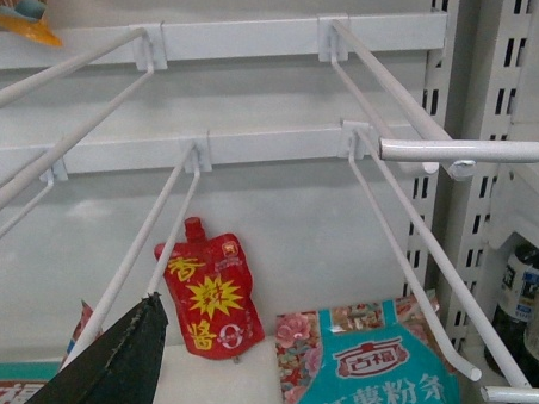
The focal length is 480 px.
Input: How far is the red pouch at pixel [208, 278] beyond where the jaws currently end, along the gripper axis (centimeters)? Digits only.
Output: 34.2
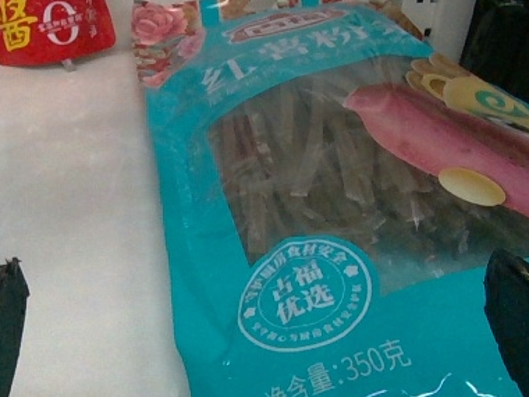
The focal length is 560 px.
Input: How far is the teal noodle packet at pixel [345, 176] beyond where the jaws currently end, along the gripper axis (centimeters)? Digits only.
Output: 10.7
